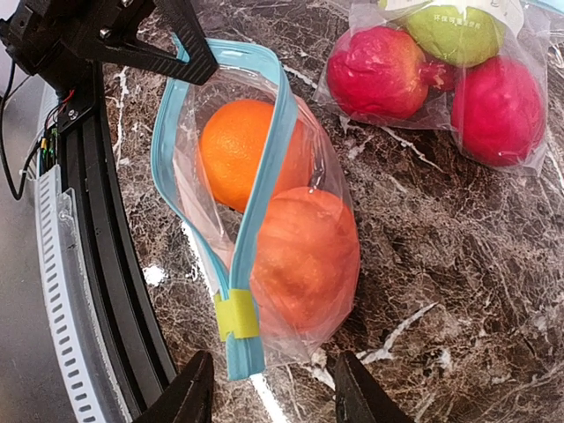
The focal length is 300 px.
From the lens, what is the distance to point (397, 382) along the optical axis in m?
0.159

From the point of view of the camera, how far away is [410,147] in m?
0.213

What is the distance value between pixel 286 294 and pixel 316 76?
207mm

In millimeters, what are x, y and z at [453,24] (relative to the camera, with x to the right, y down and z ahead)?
(94, -98, 118)

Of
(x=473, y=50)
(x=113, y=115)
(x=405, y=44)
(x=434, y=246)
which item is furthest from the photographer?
(x=113, y=115)

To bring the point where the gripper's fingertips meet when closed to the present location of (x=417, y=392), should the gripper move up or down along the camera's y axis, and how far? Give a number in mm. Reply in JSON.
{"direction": "down", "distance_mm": 62}

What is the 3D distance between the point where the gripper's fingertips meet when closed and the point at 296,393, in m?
0.101

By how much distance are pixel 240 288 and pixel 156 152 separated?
90 mm

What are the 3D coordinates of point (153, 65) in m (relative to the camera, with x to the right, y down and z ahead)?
(-0.065, -0.079, 0.141)

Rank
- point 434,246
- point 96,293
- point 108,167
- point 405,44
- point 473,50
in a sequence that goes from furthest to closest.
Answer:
point 108,167
point 96,293
point 434,246
point 405,44
point 473,50

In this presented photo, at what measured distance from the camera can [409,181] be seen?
0.204 metres

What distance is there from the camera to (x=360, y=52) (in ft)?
0.531

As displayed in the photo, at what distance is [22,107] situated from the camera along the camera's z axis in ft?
1.290

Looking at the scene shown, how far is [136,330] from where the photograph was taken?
0.206m

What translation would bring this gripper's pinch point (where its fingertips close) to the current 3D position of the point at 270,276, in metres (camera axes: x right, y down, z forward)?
(-0.002, -0.024, 0.036)

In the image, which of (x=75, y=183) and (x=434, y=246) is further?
(x=75, y=183)

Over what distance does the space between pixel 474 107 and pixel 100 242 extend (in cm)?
31.2

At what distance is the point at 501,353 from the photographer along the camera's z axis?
14.6 cm

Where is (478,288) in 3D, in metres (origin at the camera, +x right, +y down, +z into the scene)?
(0.138, 0.051, 0.166)

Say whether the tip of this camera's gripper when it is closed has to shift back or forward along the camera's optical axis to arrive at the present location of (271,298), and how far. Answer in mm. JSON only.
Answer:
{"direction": "forward", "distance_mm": 35}

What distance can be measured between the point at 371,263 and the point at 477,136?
110 mm

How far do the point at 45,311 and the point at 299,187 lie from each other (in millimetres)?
278

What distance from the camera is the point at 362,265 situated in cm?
19.1

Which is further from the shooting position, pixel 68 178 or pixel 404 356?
pixel 68 178

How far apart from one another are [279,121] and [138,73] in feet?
0.982

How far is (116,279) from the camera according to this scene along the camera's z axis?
0.226 m

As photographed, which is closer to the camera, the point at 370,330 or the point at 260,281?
the point at 260,281
